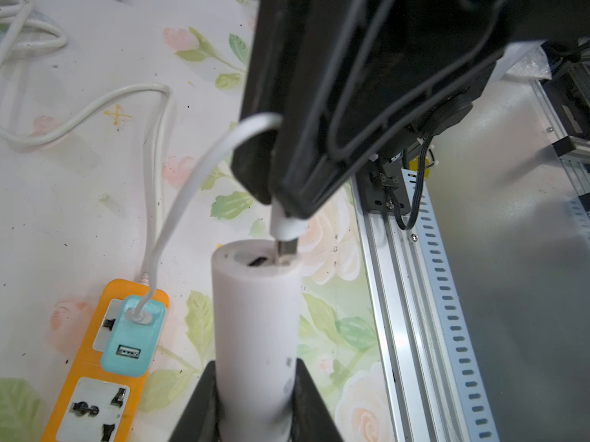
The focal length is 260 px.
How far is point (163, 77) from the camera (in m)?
0.320
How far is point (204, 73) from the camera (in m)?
0.341
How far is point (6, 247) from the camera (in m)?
0.216
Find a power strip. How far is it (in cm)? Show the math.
Location: (83, 441)
Edges: (70, 370), (139, 399)
Apparent size = sqrt((139 - 70)**2 + (399 - 370)**2) = 75 px
Real size ~ 4.9 cm
Distance from the camera = focal length * real size / apparent size = 260 * 4.9 / 75 = 17.0 cm
